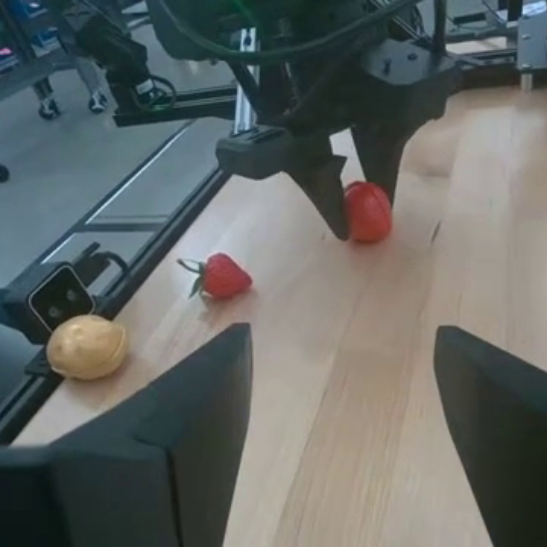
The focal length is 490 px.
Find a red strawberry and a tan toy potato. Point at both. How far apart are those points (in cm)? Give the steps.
Red strawberry: pixel (224, 280), depth ≈ 36.1 cm
Tan toy potato: pixel (88, 341), depth ≈ 31.8 cm
Gap across the image ≈ 9.0 cm
Depth gap = 36.1 - 31.8 = 4.3 cm
Straight-line distance = sqrt(gap across the image^2 + depth gap^2) = sqrt(9.0^2 + 4.3^2) = 10.0 cm
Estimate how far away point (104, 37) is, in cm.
72.1
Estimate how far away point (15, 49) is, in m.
3.82
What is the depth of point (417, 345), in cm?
29.6
